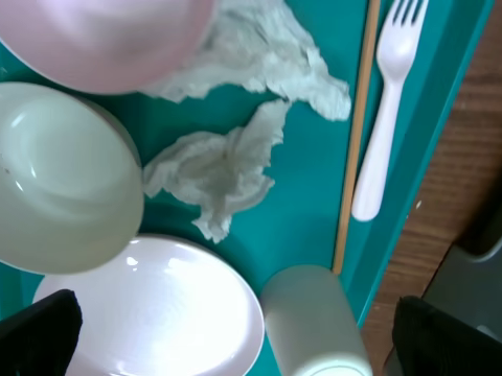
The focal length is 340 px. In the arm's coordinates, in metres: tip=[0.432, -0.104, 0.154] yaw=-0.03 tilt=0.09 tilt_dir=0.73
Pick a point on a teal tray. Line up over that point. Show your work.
Teal tray: pixel (282, 233)
Spot straight below the gripper: (223, 160)
Offset right in the image ≈ 0.046 m
Offset up in the image ≈ -0.067 m
Image right, in the arm's axes = (cos(yaw), sin(yaw)) = (cos(-0.03), sin(-0.03)) = (1.000, -0.030)
Image up, in the arm's axes = (-sin(yaw), cos(yaw)) = (0.030, 1.000)
Move = offset right · image right + offset up · image up = 0.046 · (1.000, -0.030) + (-0.067) · (0.030, 1.000) = (0.044, -0.068) m
Goal = tip + move = (0.432, -0.104) + (0.044, -0.068) = (0.476, -0.172) m
Distance to move = √(0.044² + (-0.068)²) = 0.081 m
Already lined up (within 0.02 m)? 0.081 ≥ 0.02, so no
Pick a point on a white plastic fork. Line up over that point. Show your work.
White plastic fork: pixel (403, 22)
Spot straight below the gripper: (223, 160)
Offset right in the image ≈ 0.109 m
Offset up in the image ≈ 0.084 m
Image right, in the arm's axes = (cos(yaw), sin(yaw)) = (cos(-0.03), sin(-0.03)) = (1.000, -0.030)
Image up, in the arm's axes = (-sin(yaw), cos(yaw)) = (0.030, 1.000)
Move = offset right · image right + offset up · image up = 0.109 · (1.000, -0.030) + 0.084 · (0.030, 1.000) = (0.112, 0.081) m
Goal = tip + move = (0.432, -0.104) + (0.112, 0.081) = (0.544, -0.023) m
Distance to move = √(0.112² + 0.081²) = 0.138 m
Already lined up (within 0.02 m)? 0.138 ≥ 0.02, so no
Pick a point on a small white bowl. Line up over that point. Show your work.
Small white bowl: pixel (33, 165)
Spot straight below the gripper: (223, 160)
Offset right in the image ≈ -0.131 m
Offset up in the image ≈ -0.009 m
Image right, in the arm's axes = (cos(yaw), sin(yaw)) = (cos(-0.03), sin(-0.03)) = (1.000, -0.030)
Image up, in the arm's axes = (-sin(yaw), cos(yaw)) = (0.030, 1.000)
Move = offset right · image right + offset up · image up = -0.131 · (1.000, -0.030) + (-0.009) · (0.030, 1.000) = (-0.131, -0.005) m
Goal = tip + move = (0.432, -0.104) + (-0.131, -0.005) = (0.301, -0.109) m
Distance to move = √((-0.131)² + (-0.005)²) = 0.131 m
Already lined up (within 0.02 m)? 0.131 ≥ 0.02, so no
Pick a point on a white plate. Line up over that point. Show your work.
White plate: pixel (173, 314)
Spot straight below the gripper: (223, 160)
Offset right in the image ≈ -0.045 m
Offset up in the image ≈ -0.145 m
Image right, in the arm's axes = (cos(yaw), sin(yaw)) = (cos(-0.03), sin(-0.03)) = (1.000, -0.030)
Image up, in the arm's axes = (-sin(yaw), cos(yaw)) = (0.030, 1.000)
Move = offset right · image right + offset up · image up = -0.045 · (1.000, -0.030) + (-0.145) · (0.030, 1.000) = (-0.049, -0.144) m
Goal = tip + move = (0.432, -0.104) + (-0.049, -0.144) = (0.383, -0.248) m
Distance to move = √((-0.049)² + (-0.144)²) = 0.152 m
Already lined up (within 0.02 m)? 0.152 ≥ 0.02, so no
